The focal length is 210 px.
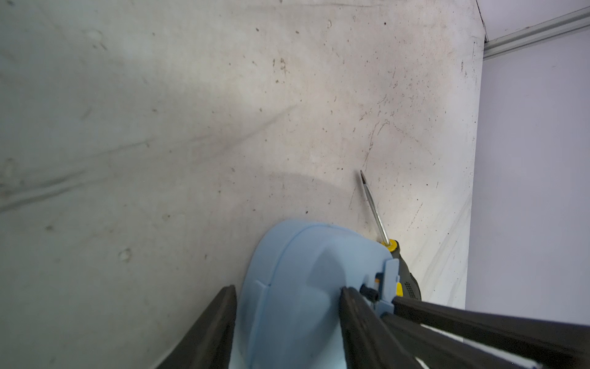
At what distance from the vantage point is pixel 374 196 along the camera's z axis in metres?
0.188

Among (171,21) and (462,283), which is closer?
(171,21)

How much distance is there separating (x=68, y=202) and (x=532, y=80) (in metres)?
0.775

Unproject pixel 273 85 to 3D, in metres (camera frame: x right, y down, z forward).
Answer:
(-0.009, -0.049, 0.112)

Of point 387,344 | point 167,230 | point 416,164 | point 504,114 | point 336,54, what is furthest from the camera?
point 504,114

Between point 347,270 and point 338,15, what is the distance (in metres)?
0.156

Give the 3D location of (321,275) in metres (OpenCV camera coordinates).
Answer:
(0.013, 0.036, 0.086)

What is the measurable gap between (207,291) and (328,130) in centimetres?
11.4

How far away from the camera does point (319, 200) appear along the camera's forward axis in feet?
0.461

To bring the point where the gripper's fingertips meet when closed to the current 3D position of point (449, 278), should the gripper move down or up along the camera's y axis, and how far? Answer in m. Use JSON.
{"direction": "down", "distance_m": 0.115}

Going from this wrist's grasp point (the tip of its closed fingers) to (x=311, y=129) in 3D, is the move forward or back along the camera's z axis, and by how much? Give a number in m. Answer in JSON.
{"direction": "forward", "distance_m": 0.037}

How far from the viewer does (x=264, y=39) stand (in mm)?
107

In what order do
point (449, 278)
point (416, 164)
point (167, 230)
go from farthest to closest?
1. point (449, 278)
2. point (416, 164)
3. point (167, 230)

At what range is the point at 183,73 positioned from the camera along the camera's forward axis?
0.276 ft

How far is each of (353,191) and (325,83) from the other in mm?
79

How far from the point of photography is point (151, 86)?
78 mm

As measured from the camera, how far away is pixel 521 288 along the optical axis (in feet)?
1.472

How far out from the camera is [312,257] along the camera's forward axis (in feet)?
0.279

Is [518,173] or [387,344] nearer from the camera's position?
[387,344]

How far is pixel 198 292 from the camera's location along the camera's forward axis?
9.2cm

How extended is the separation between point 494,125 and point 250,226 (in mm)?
675

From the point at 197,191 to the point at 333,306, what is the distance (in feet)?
0.249

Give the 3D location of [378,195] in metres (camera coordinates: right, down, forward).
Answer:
(0.082, 0.012, 0.193)

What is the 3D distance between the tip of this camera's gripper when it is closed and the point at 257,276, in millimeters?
18

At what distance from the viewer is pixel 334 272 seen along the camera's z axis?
0.297 ft

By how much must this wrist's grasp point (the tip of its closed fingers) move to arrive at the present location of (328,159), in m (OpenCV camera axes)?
(0.027, -0.065, 0.049)
